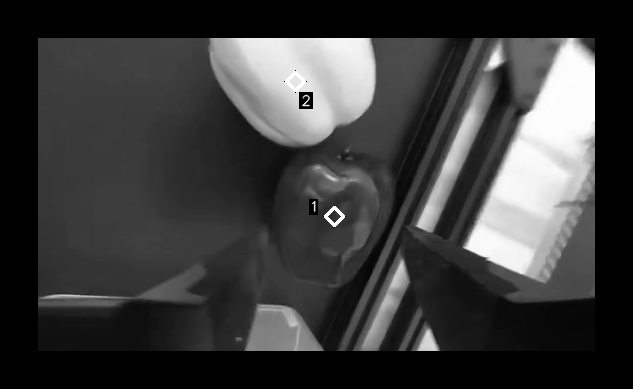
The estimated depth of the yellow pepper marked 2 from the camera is 12.7 cm.
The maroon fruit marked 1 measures 6.4 cm across.
